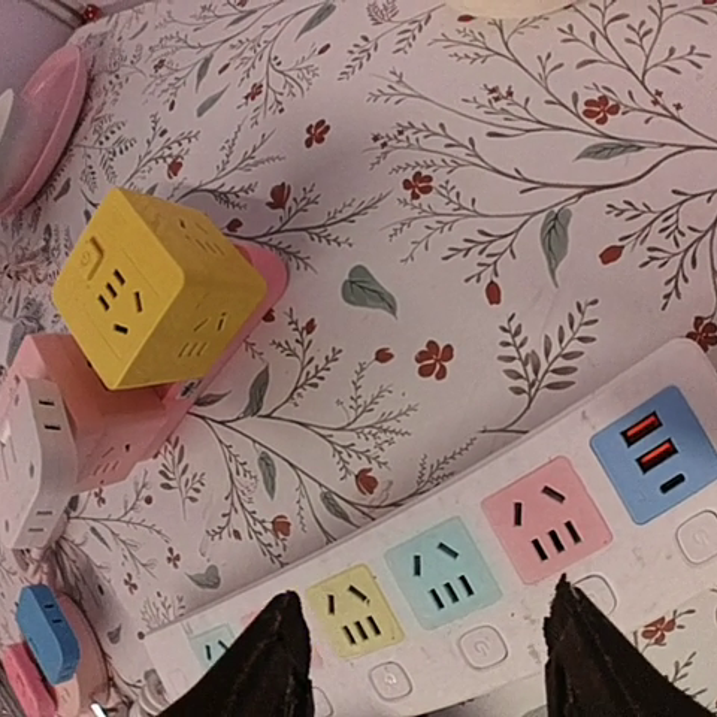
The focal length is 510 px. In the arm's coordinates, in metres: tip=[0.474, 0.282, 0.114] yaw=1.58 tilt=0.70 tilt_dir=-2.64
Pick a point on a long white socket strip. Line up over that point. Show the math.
Long white socket strip: pixel (655, 563)
Spot straight below the gripper: (509, 544)
Error right in the image ≈ 0.048 m
Error up in the image ≈ -0.007 m
Image right, in the arm's axes = (cos(yaw), sin(yaw)) = (cos(1.58), sin(1.58)) = (-0.009, 1.000)
Image up, in the arm's axes = (-sin(yaw), cos(yaw)) = (-1.000, -0.009)
Move = error right × image right + error up × image up = 0.048 × (-0.009, 1.000) + (-0.007) × (-1.000, -0.009) = (0.007, 0.048) m
Target = tip + move = (0.474, 0.282) + (0.007, 0.048) = (0.481, 0.330) m
Distance to move = √(0.007² + 0.048²) = 0.049 m
Lined up before the move (within 0.02 m)? 0.049 ≥ 0.02, so no
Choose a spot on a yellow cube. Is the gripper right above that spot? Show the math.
Yellow cube: pixel (154, 292)
Spot straight below the gripper: (509, 544)
Error right in the image ≈ -0.107 m
Error up in the image ≈ 0.088 m
Image right, in the arm's axes = (cos(yaw), sin(yaw)) = (cos(1.58), sin(1.58)) = (-0.009, 1.000)
Image up, in the arm's axes = (-sin(yaw), cos(yaw)) = (-1.000, -0.009)
Move = error right × image right + error up × image up = -0.107 × (-0.009, 1.000) + 0.088 × (-1.000, -0.009) = (-0.087, -0.108) m
Target = tip + move = (0.474, 0.282) + (-0.087, -0.108) = (0.387, 0.174) m
Distance to move = √((-0.087)² + (-0.108)²) = 0.139 m
Lined up (within 0.02 m)? 0.139 ≥ 0.02, so no
